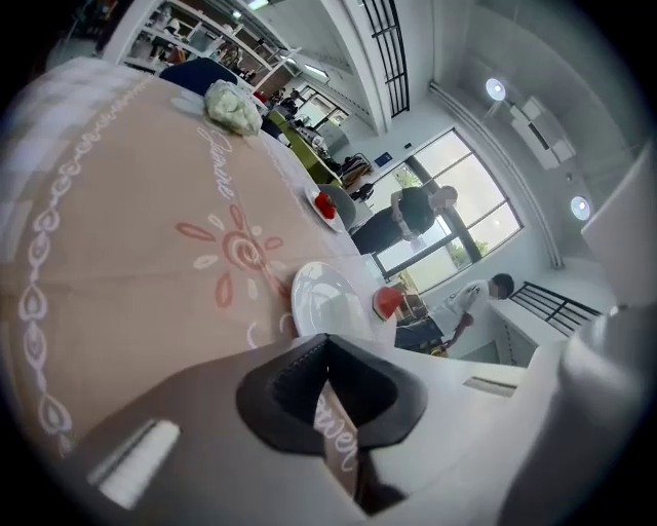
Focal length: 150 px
**Question:** How far is the plate seen at 326,299 from me, looking through this camera, in cm?
**Answer:** 19.6cm

**Question:** Is pixel 248,219 located more distant from the camera compared to pixel 403,270?
**Answer:** no

**Question:** Distance from pixel 292,333 to the plate seen at 326,299, in cm?
**Answer:** 7.7cm

**Question:** depth of pixel 304,175
(Unit: cm)
**Answer:** 44.1cm

**Question:** Guess how far pixel 235,132 is from the lens. (Unit: cm)
**Answer:** 22.3cm

